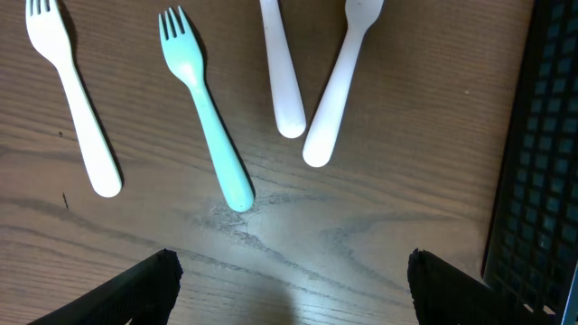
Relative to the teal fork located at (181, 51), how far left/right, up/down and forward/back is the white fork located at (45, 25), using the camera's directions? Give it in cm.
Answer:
left 9.7 centimeters, then up 1.8 centimeters, then back 0.1 centimeters
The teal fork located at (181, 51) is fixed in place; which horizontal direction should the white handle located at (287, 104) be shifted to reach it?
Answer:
left
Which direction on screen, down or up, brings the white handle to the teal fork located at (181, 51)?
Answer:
up
